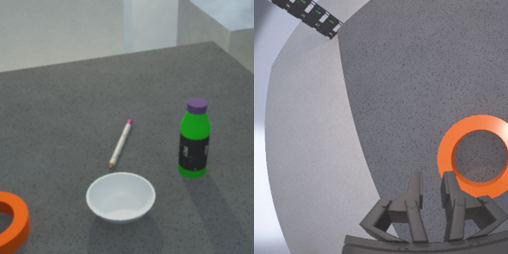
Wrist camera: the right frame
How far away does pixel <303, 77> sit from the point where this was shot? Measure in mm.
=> Roughly 2412 millimeters from the viewpoint.
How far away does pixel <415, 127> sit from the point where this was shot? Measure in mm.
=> Roughly 260 millimeters from the viewpoint.
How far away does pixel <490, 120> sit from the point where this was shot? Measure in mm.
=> Roughly 170 millimeters from the viewpoint.
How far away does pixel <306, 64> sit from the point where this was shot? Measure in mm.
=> Roughly 2430 millimeters from the viewpoint.
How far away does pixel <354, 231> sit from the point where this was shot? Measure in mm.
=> Roughly 1403 millimeters from the viewpoint.
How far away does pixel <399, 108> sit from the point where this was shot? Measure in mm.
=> Roughly 284 millimeters from the viewpoint.
